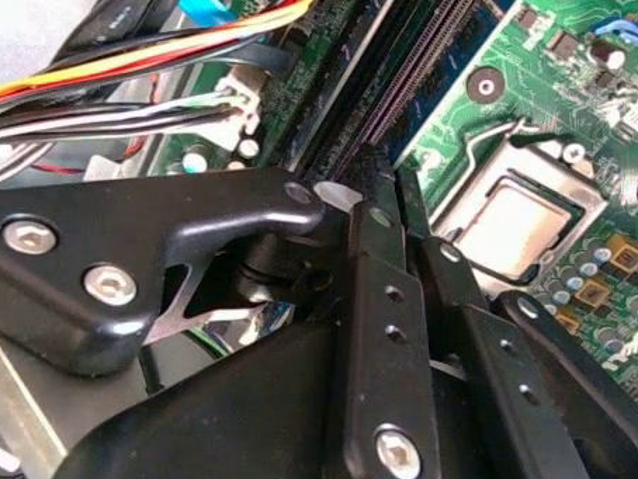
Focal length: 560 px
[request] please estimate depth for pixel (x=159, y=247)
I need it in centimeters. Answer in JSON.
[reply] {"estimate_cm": 9}
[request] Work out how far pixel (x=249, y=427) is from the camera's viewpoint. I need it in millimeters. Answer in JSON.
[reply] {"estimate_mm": 69}
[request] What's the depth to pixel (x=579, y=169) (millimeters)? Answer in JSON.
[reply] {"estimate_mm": 184}
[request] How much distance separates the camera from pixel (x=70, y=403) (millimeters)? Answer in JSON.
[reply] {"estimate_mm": 71}
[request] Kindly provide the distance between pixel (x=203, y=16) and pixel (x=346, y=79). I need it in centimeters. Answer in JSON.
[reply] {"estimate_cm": 4}
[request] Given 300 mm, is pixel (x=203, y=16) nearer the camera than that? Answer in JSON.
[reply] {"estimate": true}
